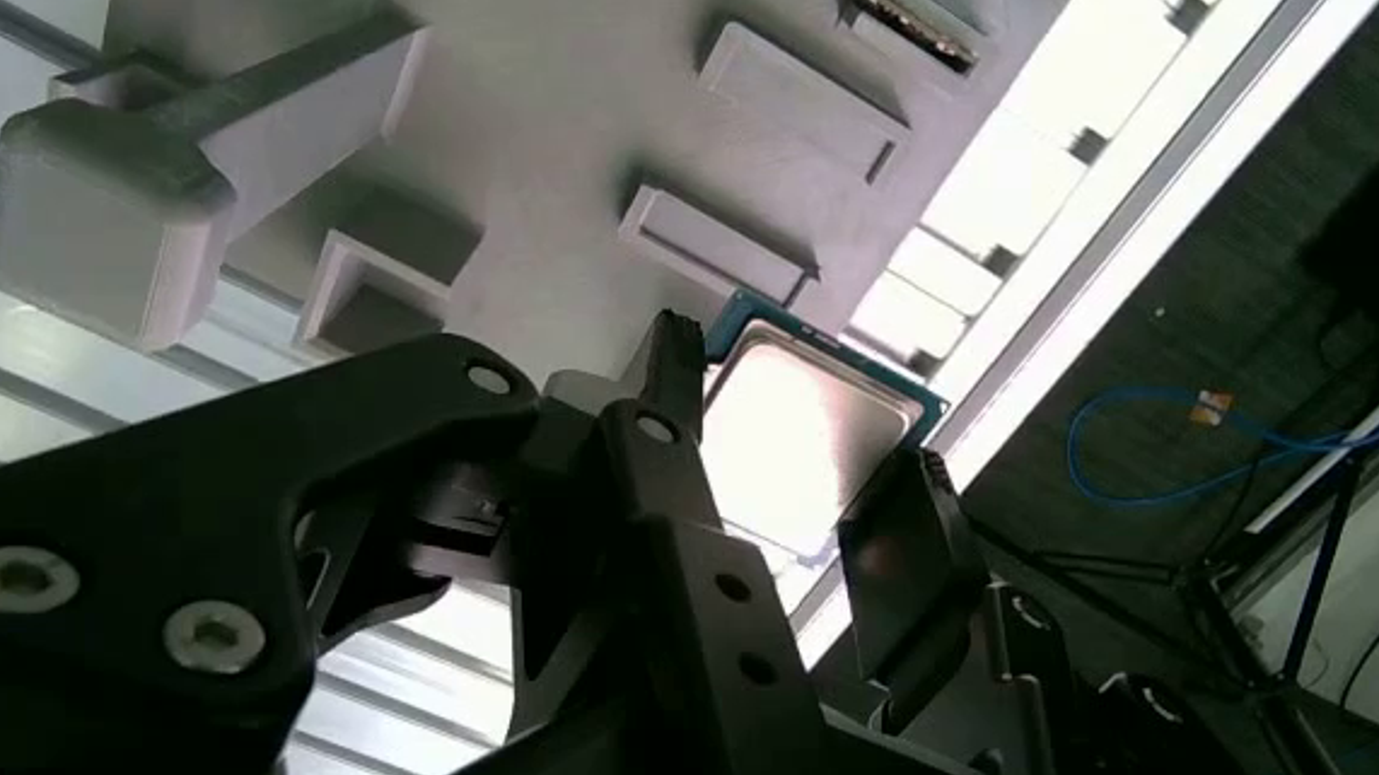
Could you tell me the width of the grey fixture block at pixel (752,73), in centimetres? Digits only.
1.6
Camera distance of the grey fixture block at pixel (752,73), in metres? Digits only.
0.247
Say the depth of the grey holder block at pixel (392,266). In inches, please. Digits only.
9.8
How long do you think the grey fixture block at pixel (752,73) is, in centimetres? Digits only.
5.5
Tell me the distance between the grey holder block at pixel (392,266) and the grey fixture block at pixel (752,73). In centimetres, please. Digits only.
10.6
